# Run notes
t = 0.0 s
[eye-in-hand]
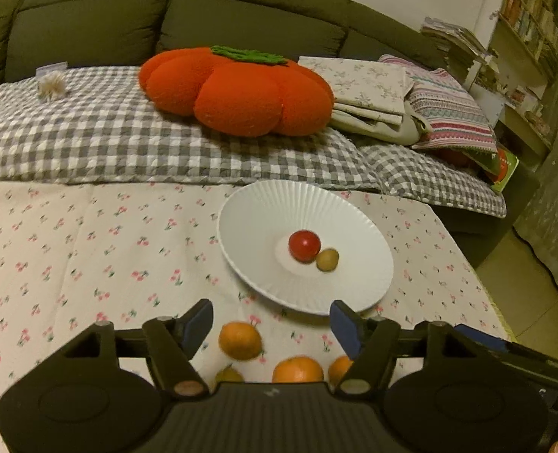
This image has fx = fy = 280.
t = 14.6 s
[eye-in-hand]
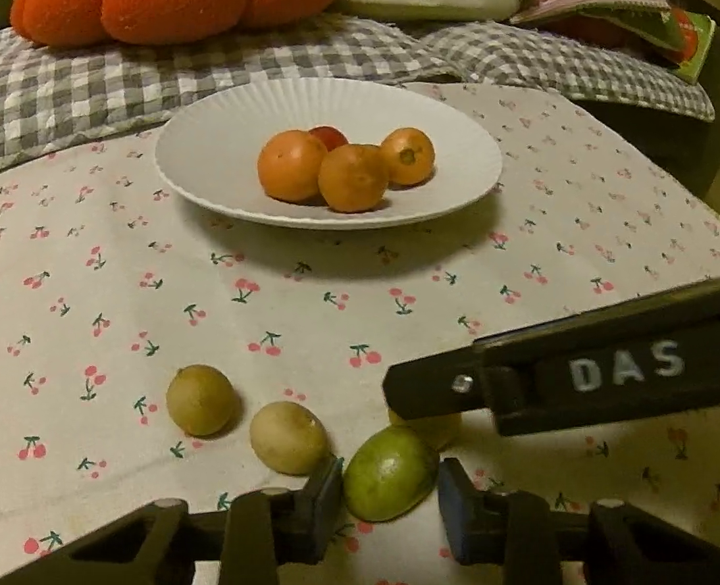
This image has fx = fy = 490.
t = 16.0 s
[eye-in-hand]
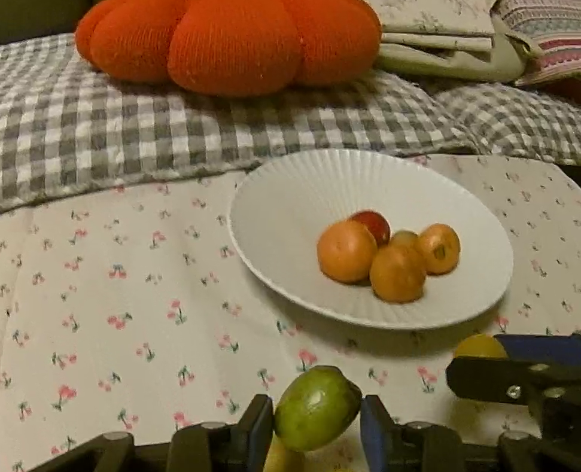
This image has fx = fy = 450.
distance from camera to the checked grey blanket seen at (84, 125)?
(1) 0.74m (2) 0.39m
(2)
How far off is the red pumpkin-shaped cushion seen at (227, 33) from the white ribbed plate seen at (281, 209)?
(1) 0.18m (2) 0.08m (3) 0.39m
(1)
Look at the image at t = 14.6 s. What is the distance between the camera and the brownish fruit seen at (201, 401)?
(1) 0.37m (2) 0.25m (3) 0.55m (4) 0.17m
(4)
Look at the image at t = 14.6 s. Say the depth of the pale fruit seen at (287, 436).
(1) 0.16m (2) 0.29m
(1)
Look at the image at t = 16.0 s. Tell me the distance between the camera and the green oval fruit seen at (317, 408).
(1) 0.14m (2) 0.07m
(1)
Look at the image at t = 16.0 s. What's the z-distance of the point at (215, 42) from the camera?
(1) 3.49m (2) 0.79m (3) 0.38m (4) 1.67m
(3)
